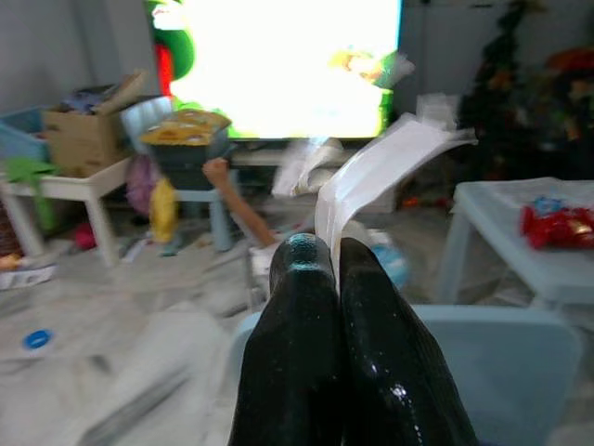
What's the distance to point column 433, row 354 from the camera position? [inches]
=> Measured from the camera, point column 433, row 354 is 2.5 inches away.
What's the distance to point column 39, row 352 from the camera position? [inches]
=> Measured from the camera, point column 39, row 352 is 44.2 inches away.
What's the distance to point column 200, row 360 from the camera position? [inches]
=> Measured from the camera, point column 200, row 360 is 42.5 inches away.
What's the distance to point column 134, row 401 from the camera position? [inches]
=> Measured from the camera, point column 134, row 401 is 38.1 inches away.
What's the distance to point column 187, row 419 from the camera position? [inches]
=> Measured from the camera, point column 187, row 419 is 36.4 inches away.
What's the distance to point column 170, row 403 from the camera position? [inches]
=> Measured from the camera, point column 170, row 403 is 37.9 inches away.
